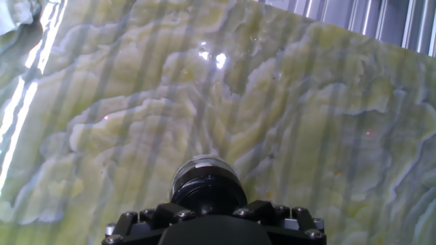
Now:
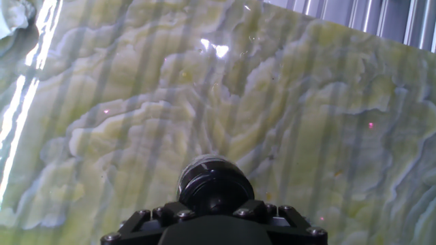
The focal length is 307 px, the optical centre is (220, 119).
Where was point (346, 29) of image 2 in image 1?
[345, 32]
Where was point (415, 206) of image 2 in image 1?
[415, 207]
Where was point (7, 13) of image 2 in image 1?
[12, 8]
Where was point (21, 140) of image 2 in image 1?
[21, 134]
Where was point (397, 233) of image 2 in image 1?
[397, 234]
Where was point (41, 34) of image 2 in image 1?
[45, 30]
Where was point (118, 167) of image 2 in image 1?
[118, 163]
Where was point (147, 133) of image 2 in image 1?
[148, 130]
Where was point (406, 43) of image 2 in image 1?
[404, 47]
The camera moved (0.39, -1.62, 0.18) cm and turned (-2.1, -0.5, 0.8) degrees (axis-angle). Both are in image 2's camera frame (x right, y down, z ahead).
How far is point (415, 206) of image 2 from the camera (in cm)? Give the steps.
Match in image 1: (415, 207)
Lens distortion: small
With the camera's turn undone = (415, 207) rotated by (2.1, 0.5, -0.8) degrees = (418, 193)
Parallax in y = 193 - 206 = -13 px
Pixels from centre = 193 - 119 = 74 px
Depth = (focal length * move down - pixels from centre * move ahead) / parallax = (307 * (-1.62) - 74 * 0.18) / (-13) = (-497.34 - 13.32) / (-13) = -510.66 / (-13) = 39.3 cm
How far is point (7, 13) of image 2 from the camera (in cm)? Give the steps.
Match in image 1: (12, 8)
Lens distortion: small
With the camera's turn undone = (12, 8) rotated by (2.1, 0.5, -0.8) degrees = (11, -1)
Parallax in y = -1 - 13 = -14 px
Pixels from centre = -1 - 119 = -120 px
Depth = (focal length * move down - pixels from centre * move ahead) / parallax = (307 * (-1.62) - (-120) * 0.18) / (-14) = (-497.34 - (-21.6)) / (-14) = -475.74 / (-14) = 34.0 cm
